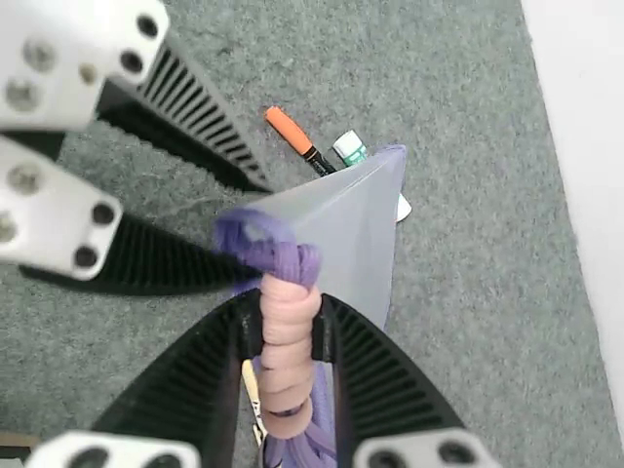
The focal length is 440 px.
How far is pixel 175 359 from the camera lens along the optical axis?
0.307 ft

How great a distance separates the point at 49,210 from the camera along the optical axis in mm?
93

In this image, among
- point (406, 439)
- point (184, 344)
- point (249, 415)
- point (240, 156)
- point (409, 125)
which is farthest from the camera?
point (409, 125)

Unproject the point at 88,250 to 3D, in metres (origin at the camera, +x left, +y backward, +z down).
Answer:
(0.054, -0.103, 0.004)

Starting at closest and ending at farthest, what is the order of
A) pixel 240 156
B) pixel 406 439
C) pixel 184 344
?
pixel 406 439
pixel 184 344
pixel 240 156

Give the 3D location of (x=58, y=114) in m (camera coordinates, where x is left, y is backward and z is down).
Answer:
(0.053, -0.089, -0.024)

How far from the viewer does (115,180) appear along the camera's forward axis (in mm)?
288

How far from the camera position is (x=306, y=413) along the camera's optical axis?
0.394 ft

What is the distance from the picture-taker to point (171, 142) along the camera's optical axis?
0.435 feet

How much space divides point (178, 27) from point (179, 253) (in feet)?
0.783

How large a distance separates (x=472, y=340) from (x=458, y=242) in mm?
90

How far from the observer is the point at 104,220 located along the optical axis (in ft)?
0.347

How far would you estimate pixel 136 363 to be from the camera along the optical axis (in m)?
0.286

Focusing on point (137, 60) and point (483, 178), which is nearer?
point (137, 60)

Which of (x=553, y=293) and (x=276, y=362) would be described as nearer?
(x=276, y=362)

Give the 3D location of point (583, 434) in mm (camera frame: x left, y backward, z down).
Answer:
(-267, -448, 203)

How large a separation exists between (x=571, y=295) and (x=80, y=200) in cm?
47.9

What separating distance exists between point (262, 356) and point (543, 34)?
1.537 ft

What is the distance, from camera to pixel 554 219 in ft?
1.490

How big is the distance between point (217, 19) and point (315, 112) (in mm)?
97

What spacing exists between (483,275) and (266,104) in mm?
248

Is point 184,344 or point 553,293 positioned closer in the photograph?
point 184,344

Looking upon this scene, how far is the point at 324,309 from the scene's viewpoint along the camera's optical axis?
121 millimetres
